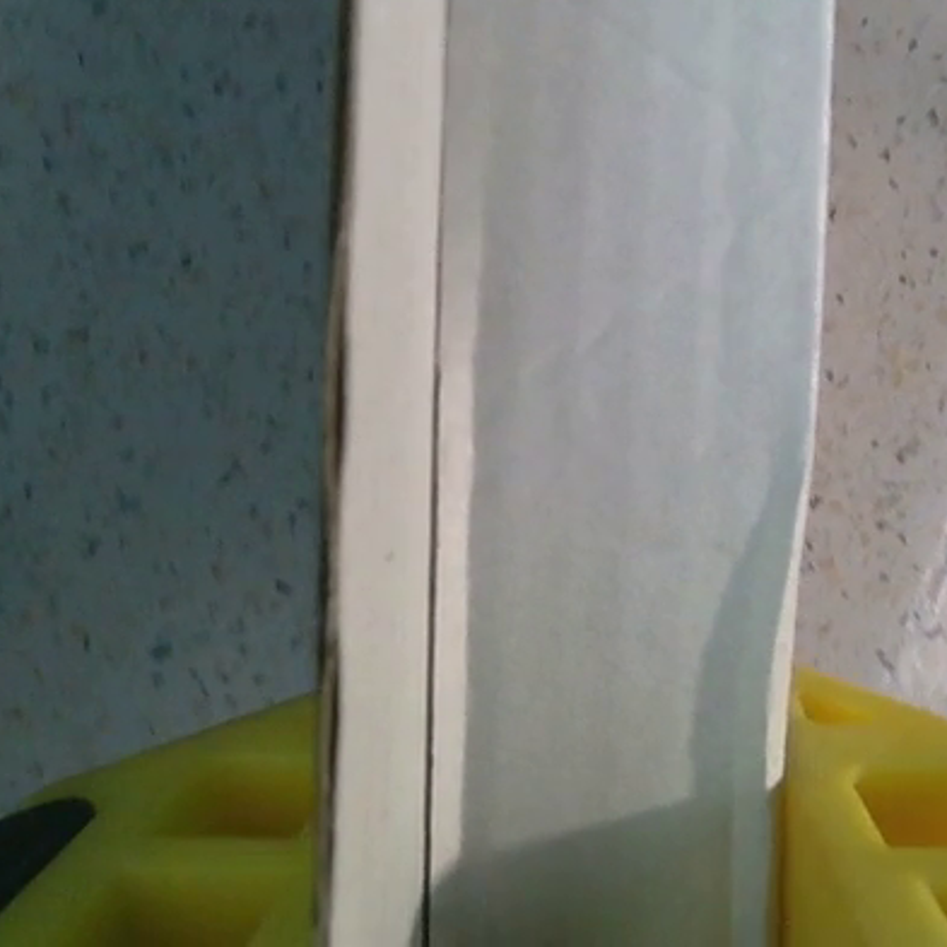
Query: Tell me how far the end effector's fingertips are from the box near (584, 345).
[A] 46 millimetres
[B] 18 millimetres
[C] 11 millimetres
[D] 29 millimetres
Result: [A] 46 millimetres
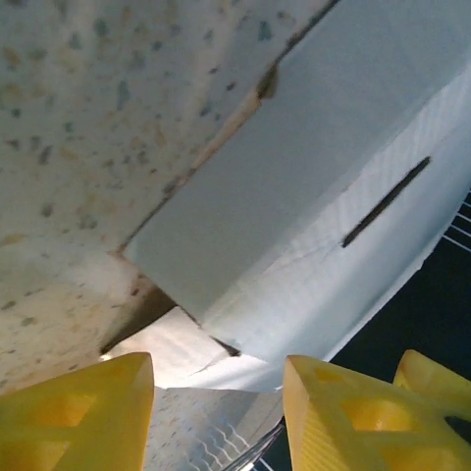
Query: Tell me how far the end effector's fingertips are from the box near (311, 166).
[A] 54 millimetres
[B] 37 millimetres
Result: [A] 54 millimetres
